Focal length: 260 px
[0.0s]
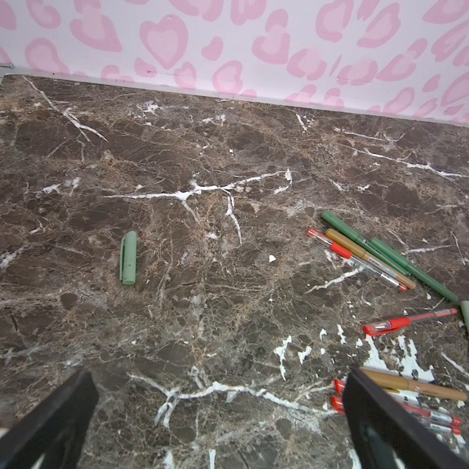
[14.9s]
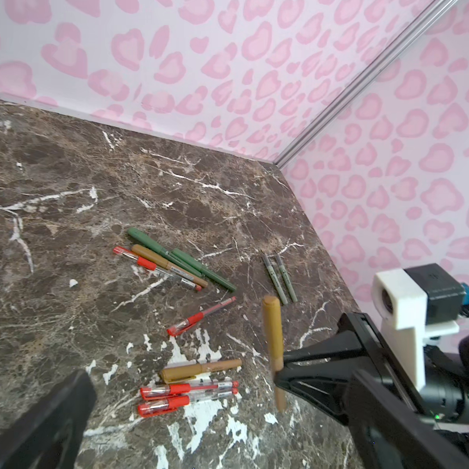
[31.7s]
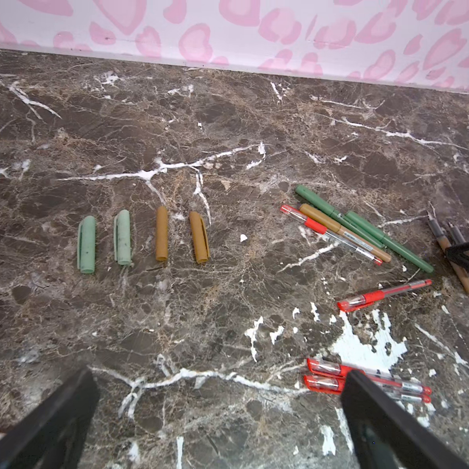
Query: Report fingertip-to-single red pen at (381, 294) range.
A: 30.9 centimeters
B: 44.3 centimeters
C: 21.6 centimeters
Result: A
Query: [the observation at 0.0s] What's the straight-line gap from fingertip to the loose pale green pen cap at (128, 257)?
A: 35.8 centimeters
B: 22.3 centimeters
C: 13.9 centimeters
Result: B
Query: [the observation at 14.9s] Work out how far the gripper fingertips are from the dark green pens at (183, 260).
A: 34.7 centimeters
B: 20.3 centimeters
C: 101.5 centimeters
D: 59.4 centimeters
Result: A
